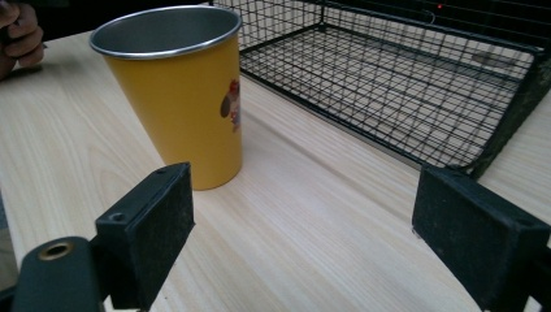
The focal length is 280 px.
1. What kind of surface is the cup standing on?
A light wood-grain tabletop
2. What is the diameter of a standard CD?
12 cm
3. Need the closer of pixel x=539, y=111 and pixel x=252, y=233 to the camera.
pixel x=252, y=233
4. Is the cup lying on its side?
No, the cup is standing upright.
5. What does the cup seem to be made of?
Metal with a painted outside
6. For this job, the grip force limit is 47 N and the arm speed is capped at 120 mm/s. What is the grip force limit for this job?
47 N
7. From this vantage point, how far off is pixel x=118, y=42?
7.0 inches
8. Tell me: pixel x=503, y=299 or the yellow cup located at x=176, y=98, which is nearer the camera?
pixel x=503, y=299
